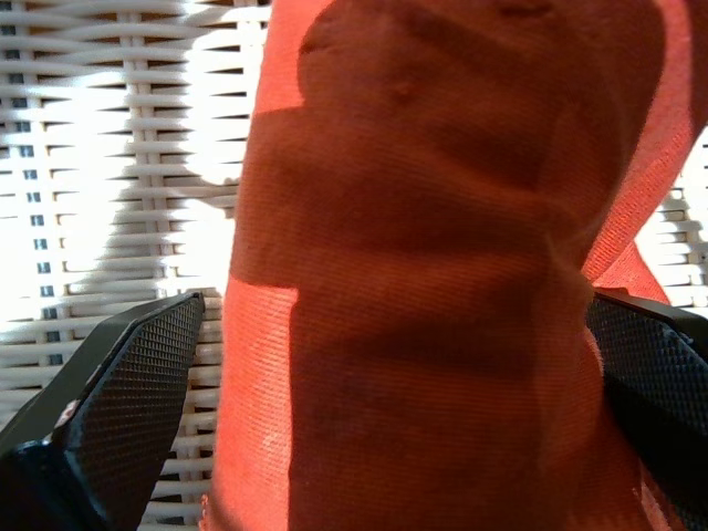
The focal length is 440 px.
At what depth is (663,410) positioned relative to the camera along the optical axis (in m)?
0.077

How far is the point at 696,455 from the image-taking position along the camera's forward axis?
0.071 meters

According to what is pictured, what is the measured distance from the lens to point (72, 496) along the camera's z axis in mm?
58

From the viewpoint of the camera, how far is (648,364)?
0.262ft

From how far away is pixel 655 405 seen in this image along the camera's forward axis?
79 mm

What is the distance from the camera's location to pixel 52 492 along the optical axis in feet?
0.185

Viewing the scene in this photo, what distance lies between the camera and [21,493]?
56 millimetres
